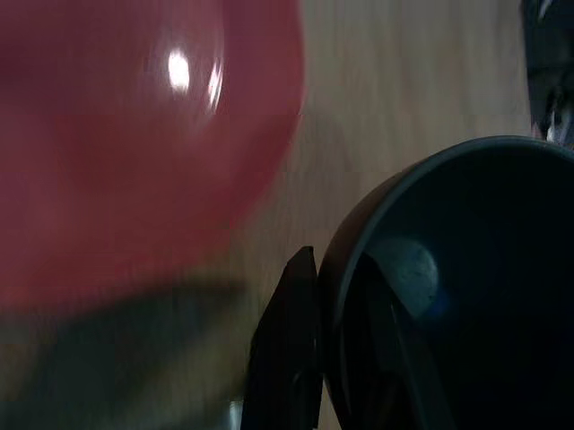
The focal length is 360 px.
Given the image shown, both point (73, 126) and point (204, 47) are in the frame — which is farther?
point (204, 47)

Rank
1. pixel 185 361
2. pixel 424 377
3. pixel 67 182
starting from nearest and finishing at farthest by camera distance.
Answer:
pixel 424 377 → pixel 67 182 → pixel 185 361

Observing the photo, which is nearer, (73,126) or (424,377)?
(424,377)

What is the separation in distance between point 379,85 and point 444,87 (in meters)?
0.083

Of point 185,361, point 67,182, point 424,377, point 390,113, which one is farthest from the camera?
point 390,113

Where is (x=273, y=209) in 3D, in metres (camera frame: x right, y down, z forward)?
(-0.007, -0.003, 0.188)

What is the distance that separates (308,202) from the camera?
20.5cm

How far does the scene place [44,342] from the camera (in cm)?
12.8

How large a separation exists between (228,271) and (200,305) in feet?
0.063

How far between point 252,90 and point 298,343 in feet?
0.455

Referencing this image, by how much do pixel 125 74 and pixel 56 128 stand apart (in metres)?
0.035

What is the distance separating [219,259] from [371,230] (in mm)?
102

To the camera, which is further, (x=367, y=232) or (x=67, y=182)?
(x=67, y=182)

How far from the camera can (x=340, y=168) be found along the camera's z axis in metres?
0.223

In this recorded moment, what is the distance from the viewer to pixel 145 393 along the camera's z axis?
0.149 metres

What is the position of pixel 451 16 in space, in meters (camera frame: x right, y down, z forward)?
(0.140, -0.167, 0.308)

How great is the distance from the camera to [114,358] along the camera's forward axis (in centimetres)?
14.2

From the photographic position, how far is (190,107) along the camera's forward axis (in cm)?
16.6

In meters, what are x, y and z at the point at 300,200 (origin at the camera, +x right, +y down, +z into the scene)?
(0.008, -0.008, 0.201)

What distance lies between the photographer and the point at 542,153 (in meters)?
0.086

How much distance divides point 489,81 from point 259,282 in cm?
30.6

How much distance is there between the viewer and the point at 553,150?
85 millimetres

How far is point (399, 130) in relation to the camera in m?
0.260
